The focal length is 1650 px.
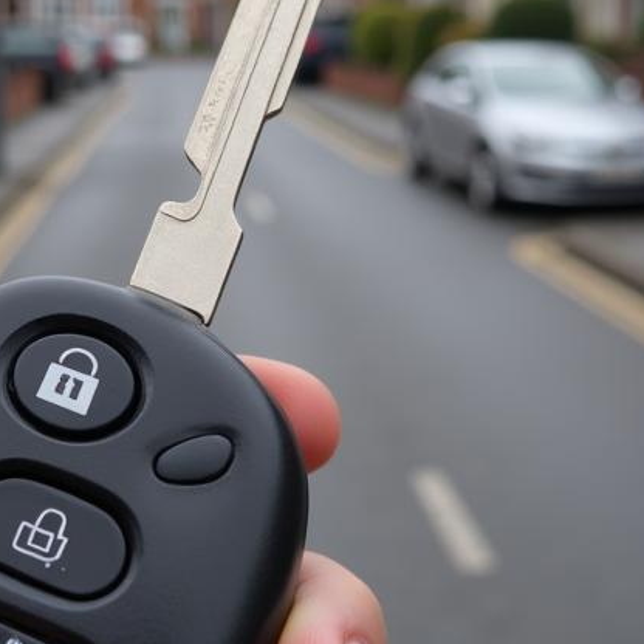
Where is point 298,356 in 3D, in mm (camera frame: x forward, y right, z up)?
(9338, -137, -196)

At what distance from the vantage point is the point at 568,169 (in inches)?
607

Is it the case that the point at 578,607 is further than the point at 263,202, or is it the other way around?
the point at 263,202

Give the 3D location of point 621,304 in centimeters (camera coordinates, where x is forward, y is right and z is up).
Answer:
(1176, 211, 13)

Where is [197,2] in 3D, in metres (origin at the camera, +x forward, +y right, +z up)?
(66.46, -5.03, 12.90)

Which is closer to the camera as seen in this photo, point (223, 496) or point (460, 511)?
point (223, 496)

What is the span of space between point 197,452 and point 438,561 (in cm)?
509

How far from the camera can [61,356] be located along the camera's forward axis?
116cm

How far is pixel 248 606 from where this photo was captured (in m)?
1.11

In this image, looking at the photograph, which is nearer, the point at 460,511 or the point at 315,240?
the point at 460,511

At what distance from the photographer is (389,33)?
31.3 meters

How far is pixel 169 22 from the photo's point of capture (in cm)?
6923

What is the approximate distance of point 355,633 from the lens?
122cm

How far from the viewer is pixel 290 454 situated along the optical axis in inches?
45.2

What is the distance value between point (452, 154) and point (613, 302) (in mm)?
5654

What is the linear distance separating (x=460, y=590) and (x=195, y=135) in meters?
4.84

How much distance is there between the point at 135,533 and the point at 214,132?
0.92 ft

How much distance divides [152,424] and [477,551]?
17.1 feet

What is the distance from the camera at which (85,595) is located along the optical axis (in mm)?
1120

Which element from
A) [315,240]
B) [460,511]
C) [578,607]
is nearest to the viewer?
[578,607]

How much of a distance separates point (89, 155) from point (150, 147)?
1415 mm

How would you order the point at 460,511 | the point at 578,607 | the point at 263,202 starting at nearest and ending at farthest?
the point at 578,607
the point at 460,511
the point at 263,202

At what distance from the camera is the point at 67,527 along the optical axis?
3.72 feet
